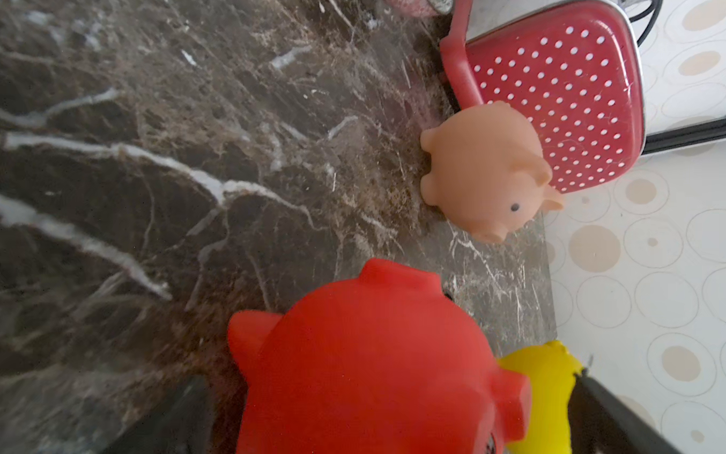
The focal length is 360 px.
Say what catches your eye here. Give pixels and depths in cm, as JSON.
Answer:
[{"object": "red pig", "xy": [369, 388], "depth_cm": 11.1}]

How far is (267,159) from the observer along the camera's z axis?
0.637ft

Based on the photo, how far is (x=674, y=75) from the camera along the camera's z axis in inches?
23.92

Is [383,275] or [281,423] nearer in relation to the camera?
[281,423]

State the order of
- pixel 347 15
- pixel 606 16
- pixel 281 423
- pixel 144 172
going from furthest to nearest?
pixel 606 16, pixel 347 15, pixel 144 172, pixel 281 423

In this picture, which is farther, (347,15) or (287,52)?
(347,15)

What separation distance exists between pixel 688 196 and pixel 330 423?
0.943 meters

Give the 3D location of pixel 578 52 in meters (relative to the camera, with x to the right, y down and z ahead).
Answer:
(0.220, -0.166, 0.339)

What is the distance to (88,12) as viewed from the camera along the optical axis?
5.31 inches

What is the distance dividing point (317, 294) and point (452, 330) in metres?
0.053

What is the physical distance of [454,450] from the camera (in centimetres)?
9.9

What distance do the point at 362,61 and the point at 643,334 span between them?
2.608ft

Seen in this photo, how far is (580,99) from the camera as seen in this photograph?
0.373 metres

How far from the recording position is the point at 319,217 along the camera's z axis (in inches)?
8.70

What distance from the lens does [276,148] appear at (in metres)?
0.200

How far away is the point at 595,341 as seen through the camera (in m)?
0.767

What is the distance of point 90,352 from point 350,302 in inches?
3.36

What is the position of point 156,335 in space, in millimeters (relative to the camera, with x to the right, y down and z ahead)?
(-76, 37, 144)
